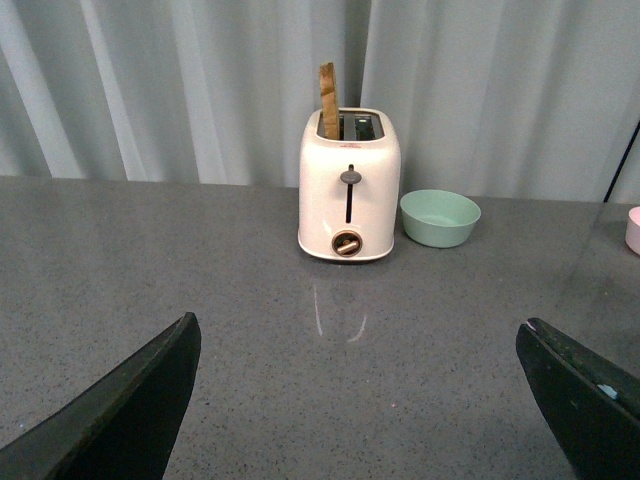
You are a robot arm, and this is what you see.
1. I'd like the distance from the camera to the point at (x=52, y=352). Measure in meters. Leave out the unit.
0.414
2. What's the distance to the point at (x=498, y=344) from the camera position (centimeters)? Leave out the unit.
43.0
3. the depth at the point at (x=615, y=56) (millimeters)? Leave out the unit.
607
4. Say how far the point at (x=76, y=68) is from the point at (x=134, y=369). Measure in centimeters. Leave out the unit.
79.8
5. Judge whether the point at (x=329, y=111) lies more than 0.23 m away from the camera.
yep
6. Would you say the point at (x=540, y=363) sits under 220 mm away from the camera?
yep
